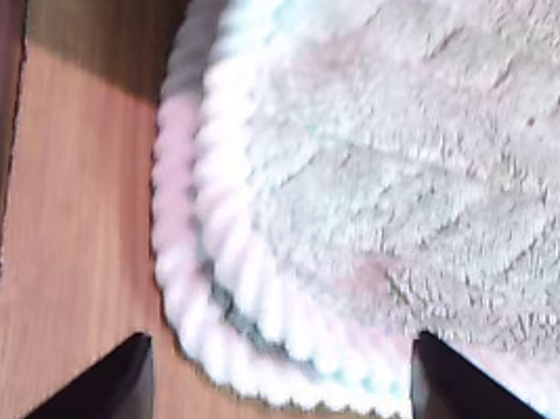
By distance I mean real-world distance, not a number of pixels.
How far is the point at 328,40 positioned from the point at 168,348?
0.072m

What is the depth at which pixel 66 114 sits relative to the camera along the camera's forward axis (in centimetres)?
17.8

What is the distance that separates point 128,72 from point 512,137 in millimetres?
87

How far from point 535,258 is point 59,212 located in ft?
0.335

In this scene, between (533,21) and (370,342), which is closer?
(370,342)

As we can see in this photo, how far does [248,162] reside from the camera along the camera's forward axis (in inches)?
6.98

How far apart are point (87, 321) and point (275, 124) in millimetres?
52

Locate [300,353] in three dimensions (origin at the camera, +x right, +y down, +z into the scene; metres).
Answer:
(0.004, 0.025, 0.170)

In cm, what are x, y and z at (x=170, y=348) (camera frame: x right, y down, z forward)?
(-2.0, 2.5, 17.3)

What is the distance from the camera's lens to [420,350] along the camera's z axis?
127 mm

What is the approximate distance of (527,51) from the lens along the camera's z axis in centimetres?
22.4

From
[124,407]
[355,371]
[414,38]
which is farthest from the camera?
[414,38]

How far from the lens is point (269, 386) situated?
17.1 cm

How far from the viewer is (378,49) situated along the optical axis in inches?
7.99

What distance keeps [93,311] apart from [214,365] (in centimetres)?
2.4

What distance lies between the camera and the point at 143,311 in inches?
6.79

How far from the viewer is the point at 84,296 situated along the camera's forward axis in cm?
16.9

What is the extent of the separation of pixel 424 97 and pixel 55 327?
3.65 inches

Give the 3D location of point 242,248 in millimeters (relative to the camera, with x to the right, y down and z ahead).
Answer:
(-7, 7, 170)

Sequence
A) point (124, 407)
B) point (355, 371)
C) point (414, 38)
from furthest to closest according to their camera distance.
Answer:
point (414, 38) → point (355, 371) → point (124, 407)

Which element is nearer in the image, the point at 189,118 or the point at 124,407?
the point at 124,407

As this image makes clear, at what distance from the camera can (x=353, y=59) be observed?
0.653 ft

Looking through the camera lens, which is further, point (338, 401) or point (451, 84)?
point (451, 84)
